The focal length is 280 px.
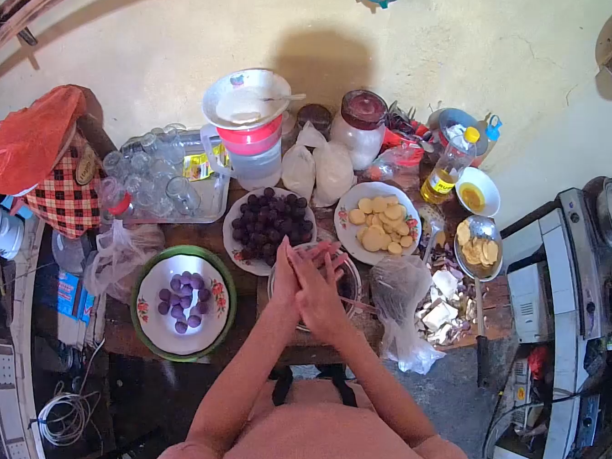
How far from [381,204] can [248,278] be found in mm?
355

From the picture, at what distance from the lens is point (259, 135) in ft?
1.71

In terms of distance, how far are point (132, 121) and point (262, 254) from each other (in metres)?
0.57

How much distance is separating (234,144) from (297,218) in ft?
0.71

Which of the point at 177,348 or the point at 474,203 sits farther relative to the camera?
the point at 474,203

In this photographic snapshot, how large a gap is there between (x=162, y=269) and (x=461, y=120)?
32.59 inches

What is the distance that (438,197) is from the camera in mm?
683

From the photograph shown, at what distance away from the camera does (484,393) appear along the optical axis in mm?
1213

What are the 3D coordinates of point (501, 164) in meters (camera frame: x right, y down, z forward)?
(0.720, -0.248, 0.834)

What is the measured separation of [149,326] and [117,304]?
0.82 m

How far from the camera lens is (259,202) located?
65.8 cm

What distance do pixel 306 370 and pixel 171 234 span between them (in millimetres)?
871

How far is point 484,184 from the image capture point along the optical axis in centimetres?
69.4

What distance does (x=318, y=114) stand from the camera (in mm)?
654

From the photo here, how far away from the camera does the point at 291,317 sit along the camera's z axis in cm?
39.1

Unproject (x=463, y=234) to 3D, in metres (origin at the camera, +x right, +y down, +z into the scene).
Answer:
(0.383, 0.008, 0.607)

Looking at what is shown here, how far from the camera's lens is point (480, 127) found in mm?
654

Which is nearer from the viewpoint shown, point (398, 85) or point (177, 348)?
point (177, 348)

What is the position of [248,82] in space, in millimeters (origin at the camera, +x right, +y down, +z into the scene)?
(-111, -287, 487)

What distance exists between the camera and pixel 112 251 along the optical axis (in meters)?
0.51

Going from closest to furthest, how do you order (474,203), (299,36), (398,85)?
(299,36), (398,85), (474,203)

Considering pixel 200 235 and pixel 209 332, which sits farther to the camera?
pixel 200 235

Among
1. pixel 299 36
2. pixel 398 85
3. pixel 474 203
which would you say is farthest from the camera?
pixel 474 203
